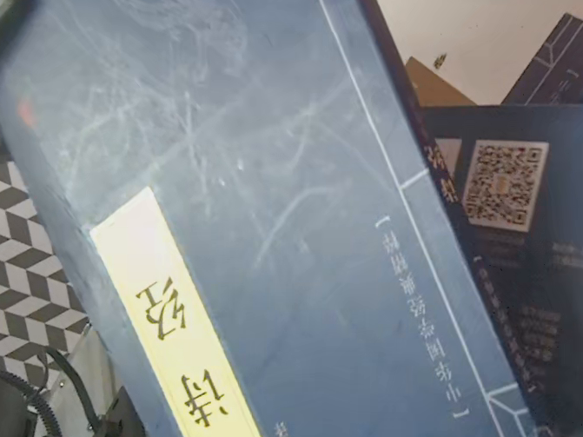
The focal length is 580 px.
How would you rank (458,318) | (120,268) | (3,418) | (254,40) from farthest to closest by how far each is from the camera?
(3,418)
(120,268)
(254,40)
(458,318)

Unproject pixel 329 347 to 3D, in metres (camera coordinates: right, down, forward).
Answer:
(0.011, 0.031, 0.148)

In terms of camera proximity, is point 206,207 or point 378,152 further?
point 206,207

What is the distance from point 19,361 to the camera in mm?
690

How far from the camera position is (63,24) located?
179 mm

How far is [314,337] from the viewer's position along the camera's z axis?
150 millimetres

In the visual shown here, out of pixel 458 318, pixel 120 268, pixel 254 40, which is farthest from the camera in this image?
pixel 120 268

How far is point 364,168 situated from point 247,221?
37 millimetres

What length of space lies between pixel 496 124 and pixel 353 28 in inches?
2.34

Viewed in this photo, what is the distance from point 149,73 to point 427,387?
0.10 m

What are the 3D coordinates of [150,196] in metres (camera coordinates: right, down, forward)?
(-0.037, -0.005, 0.173)

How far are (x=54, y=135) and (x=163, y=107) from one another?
4.3 cm

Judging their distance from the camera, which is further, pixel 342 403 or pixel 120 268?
pixel 120 268

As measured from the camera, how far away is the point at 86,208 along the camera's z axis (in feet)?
0.62

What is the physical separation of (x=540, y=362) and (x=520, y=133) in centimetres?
6.1

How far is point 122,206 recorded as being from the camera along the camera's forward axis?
0.590 ft

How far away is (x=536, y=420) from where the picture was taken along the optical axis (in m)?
0.12

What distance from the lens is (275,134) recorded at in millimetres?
147

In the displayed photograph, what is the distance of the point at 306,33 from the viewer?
0.14 metres

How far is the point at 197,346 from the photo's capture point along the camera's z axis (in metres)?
0.17

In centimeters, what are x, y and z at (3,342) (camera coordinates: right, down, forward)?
(-29.4, 12.6, 67.8)

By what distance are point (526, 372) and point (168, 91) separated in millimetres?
112
